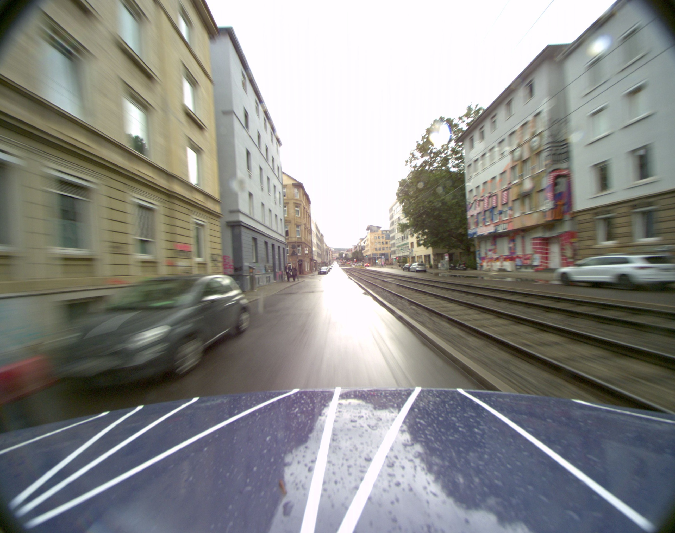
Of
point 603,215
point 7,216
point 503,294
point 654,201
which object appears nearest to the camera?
point 7,216

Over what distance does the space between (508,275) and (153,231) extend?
84.8 feet

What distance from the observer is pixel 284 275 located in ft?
87.9

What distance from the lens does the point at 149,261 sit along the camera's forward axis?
829 cm

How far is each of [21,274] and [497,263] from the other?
108 feet

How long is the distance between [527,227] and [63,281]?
2922 centimetres

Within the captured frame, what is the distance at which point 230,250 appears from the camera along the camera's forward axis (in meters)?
15.7

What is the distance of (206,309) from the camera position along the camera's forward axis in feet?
15.8

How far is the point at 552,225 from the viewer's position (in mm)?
20375

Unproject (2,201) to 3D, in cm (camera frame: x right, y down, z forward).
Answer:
(-662, -134, 466)

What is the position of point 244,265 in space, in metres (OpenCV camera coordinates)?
(-6.30, -0.27, 15.79)

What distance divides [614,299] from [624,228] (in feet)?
29.5

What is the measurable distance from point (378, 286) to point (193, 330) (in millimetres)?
15328

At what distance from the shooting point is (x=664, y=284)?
32.1 feet

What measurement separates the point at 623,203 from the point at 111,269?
23839 mm

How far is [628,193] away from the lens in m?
13.2

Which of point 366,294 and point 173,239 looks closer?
point 173,239

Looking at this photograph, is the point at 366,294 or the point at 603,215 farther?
the point at 603,215

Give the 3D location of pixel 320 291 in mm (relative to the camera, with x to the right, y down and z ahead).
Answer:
(-1290, 1511, 16298)

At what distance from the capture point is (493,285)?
12.6 metres

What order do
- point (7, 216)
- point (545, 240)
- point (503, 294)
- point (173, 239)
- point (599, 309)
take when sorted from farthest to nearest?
point (545, 240) > point (503, 294) > point (173, 239) > point (599, 309) > point (7, 216)

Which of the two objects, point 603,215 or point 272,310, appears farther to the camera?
point 603,215

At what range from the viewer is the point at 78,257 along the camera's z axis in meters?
6.02
